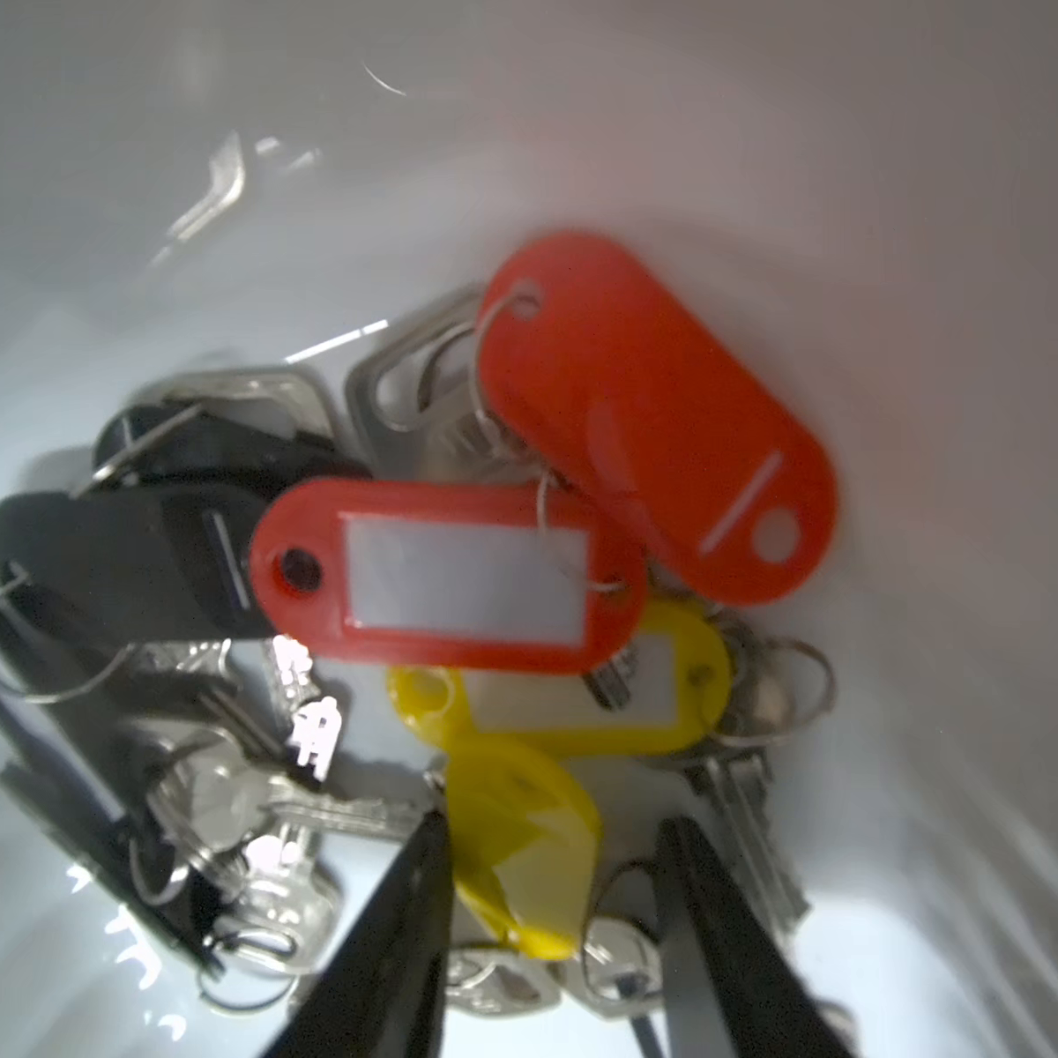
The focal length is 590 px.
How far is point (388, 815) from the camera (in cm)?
9.5
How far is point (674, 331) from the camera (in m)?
0.068
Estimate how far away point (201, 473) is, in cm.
7.6
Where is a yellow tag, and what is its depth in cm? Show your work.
Location: (522, 843)
Edges: (453, 849), (602, 834)
Span in the image = √((602 − 453)² + (849 − 834)²) = 150 px
True span ≈ 2.2 cm
Distance = focal length × true span / span in the image = 590 × 2.2 / 150 = 8.7 cm
